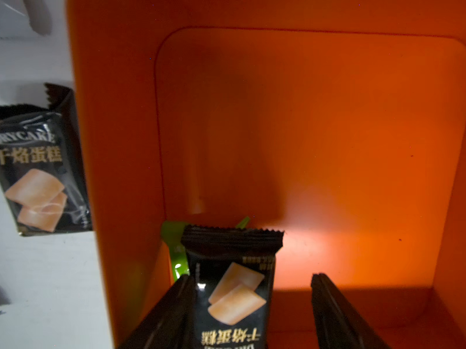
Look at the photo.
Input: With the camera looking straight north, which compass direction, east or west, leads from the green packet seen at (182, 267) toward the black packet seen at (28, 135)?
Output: West
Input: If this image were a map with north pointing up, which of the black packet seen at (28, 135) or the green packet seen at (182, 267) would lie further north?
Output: The black packet
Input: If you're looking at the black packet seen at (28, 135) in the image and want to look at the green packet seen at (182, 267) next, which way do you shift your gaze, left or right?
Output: Right
